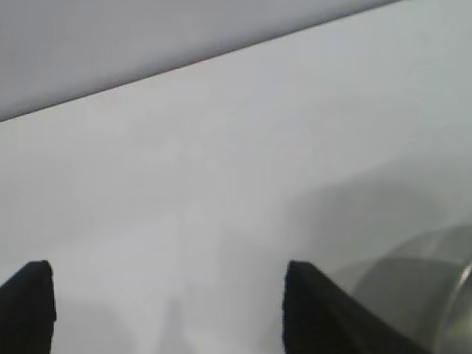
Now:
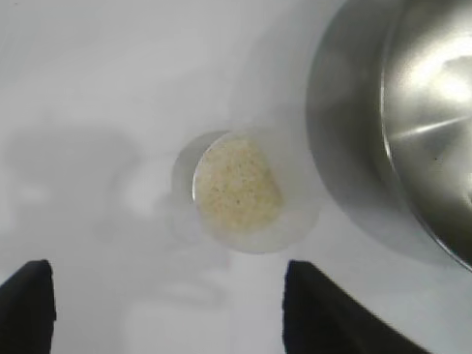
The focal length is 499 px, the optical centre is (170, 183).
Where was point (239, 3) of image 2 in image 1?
[237, 300]
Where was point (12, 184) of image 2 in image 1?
out of view
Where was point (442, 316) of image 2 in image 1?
out of view
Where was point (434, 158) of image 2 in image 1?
out of view
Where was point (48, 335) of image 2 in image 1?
on the gripper
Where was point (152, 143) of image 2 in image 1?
out of view
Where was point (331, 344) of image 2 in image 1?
on the gripper
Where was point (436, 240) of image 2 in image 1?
out of view
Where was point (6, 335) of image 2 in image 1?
on the gripper
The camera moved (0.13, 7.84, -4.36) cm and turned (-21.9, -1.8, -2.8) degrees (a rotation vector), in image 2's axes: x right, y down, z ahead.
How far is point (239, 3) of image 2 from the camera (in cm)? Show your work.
Match in image 1: (237, 300)
Lens distortion: small
Corrected for the turn = (237, 300) rotated by (21.9, 1.8, 2.8) degrees = (251, 110)
Disparity in y = 110 - 3 = 107 px
Pixels from centre = 110 - 183 = -73 px
Depth = (focal length · move down - pixels from centre · move ahead) / disparity = (499 · 7.84 - (-73) · (-4.36)) / 107 = (3912.16 - 318.28) / 107 = 3593.88 / 107 = 33.6 cm
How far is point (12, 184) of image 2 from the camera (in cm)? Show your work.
Match in image 1: out of view, so can't triangulate
Estimated depth ≈ 33.5 cm
